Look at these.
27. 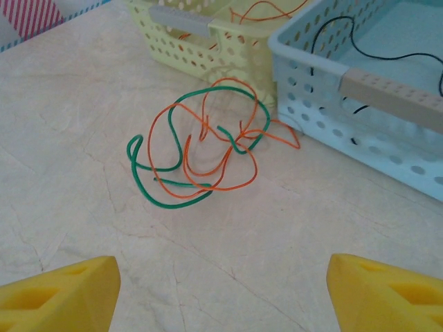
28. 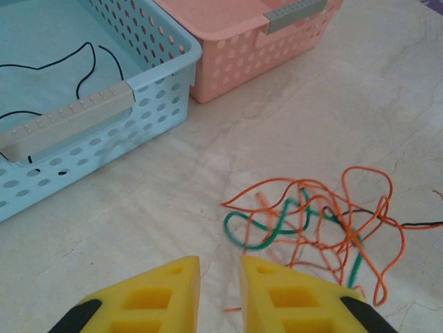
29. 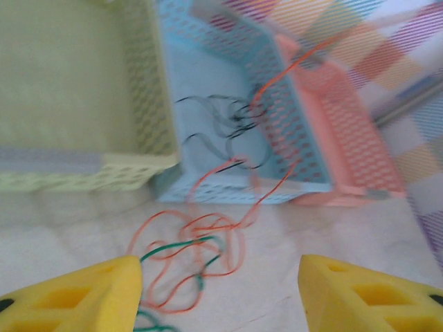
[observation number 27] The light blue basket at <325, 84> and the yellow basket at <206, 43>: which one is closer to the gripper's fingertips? The light blue basket.
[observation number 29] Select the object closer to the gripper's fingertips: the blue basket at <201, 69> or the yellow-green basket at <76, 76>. The yellow-green basket.
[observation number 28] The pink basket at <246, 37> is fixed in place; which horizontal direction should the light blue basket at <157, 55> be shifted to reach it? Right.
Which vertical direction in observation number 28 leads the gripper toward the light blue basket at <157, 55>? Up.
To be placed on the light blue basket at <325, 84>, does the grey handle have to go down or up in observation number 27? Down.
